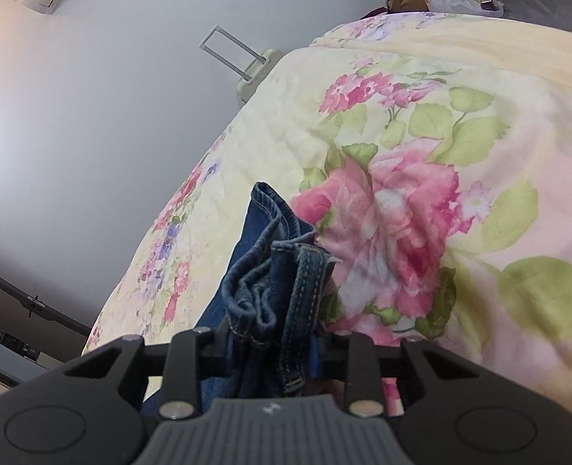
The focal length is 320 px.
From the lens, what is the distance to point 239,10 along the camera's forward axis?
1590 mm

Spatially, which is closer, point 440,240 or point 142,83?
point 440,240

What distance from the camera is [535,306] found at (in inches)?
4.27

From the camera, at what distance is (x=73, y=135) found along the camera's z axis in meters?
1.740

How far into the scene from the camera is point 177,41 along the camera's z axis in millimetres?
1613

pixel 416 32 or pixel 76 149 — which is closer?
pixel 416 32

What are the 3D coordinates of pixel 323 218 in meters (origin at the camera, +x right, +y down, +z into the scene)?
(0.037, -0.014, 0.316)

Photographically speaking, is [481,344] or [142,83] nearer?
[481,344]

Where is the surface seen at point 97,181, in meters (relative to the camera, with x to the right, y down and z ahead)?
(-1.295, -0.360, 1.933)

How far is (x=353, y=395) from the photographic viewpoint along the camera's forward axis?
0.061 meters

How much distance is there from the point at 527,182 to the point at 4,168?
9.003ft

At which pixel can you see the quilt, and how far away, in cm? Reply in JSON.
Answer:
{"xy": [470, 218], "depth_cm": 15.9}

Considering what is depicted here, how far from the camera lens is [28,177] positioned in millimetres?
1777

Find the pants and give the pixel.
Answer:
(276, 278)

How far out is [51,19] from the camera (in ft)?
4.308

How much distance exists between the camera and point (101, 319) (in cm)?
110.0

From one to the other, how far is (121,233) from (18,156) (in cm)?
102.3

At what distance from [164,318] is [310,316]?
0.469 metres

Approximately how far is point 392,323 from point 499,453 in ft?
0.555
